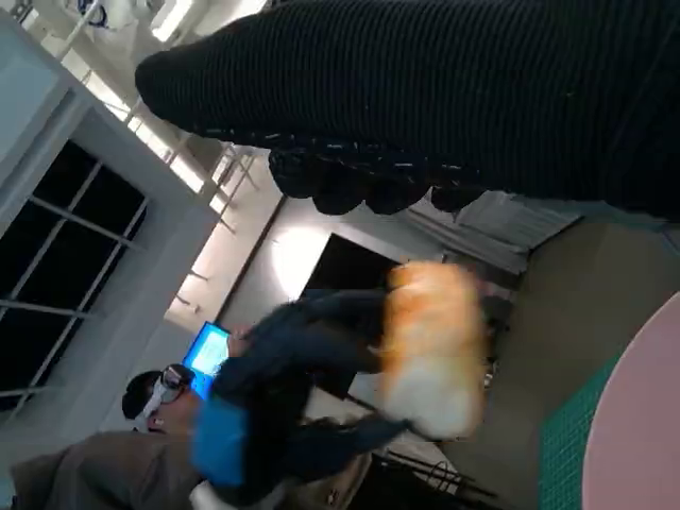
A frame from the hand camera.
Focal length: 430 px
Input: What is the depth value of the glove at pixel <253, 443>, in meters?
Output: 0.194 m or so.
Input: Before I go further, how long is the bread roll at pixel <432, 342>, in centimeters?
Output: Somewhere around 7.4 cm.
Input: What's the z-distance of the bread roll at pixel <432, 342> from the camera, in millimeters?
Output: Approximately 174 mm.
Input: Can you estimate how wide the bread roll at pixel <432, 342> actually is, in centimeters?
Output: That'd be about 4.2 cm.
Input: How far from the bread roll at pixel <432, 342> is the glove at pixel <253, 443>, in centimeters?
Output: They're about 9.4 cm apart.
